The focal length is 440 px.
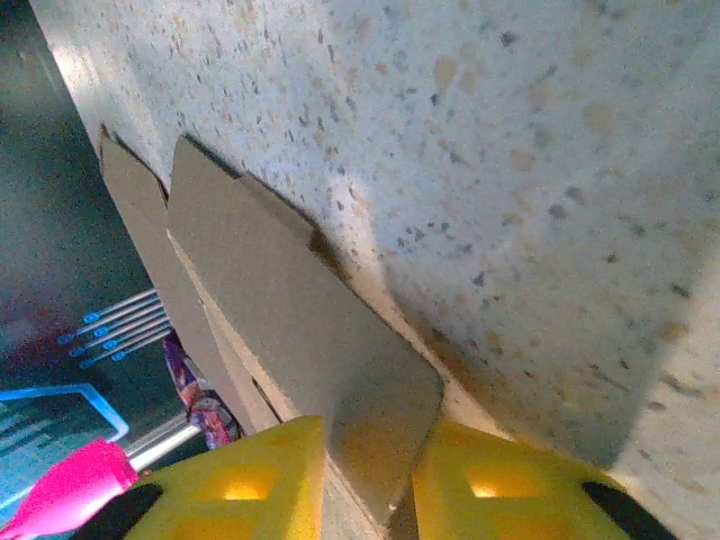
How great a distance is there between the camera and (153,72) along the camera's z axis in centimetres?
15.4

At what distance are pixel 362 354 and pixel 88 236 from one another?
49.8 centimetres

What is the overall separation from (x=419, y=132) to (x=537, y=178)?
0.77 inches

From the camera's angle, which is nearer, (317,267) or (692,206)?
(692,206)

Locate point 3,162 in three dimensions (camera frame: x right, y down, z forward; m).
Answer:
(-0.313, -0.098, 0.382)

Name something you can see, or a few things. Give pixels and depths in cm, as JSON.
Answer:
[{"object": "worktop", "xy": [540, 169], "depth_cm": 5.0}]

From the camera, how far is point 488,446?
0.074 meters

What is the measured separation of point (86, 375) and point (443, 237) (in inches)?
28.49

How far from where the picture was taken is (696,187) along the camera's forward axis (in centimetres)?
3.9

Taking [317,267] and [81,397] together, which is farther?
[81,397]

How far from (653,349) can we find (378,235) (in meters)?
0.049

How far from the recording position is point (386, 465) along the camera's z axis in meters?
0.090

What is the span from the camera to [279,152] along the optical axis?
10.3 centimetres

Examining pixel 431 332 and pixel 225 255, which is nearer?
pixel 431 332

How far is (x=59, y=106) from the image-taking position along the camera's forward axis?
0.377 meters

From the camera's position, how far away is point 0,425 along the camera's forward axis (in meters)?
0.604

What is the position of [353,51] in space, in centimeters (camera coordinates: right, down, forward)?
(-0.1, -3.4, 6.6)

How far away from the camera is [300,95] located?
3.30 inches
